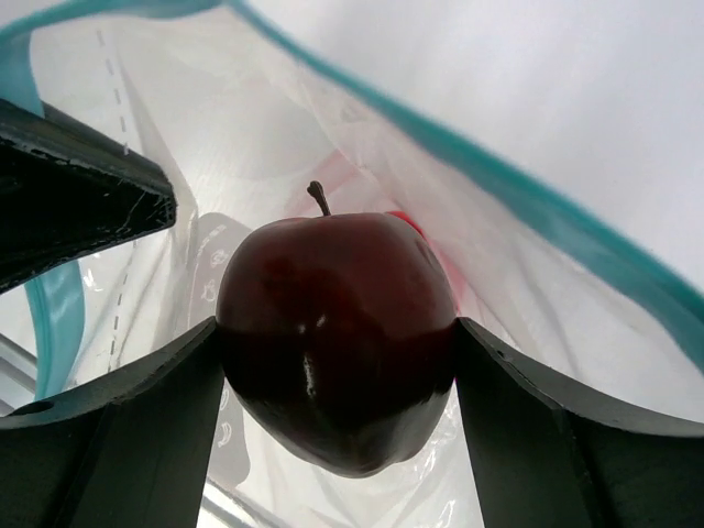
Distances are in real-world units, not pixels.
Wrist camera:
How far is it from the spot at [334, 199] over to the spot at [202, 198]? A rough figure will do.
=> roughly 0.10 m
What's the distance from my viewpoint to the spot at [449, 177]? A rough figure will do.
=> roughly 0.29 m
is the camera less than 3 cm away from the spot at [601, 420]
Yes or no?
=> no
